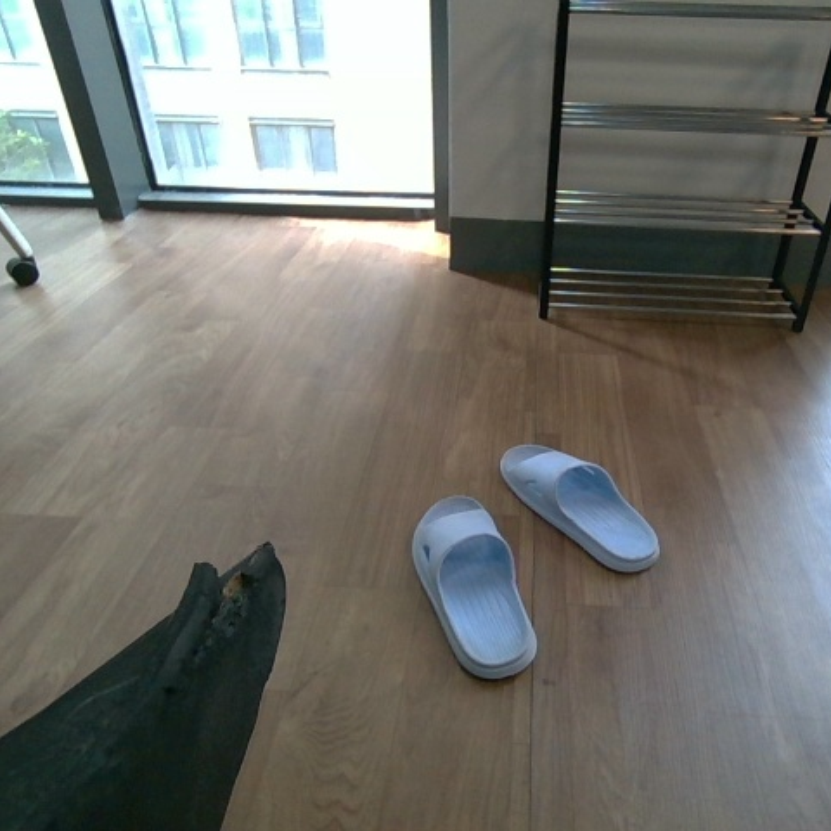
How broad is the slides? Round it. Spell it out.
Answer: nine centimetres
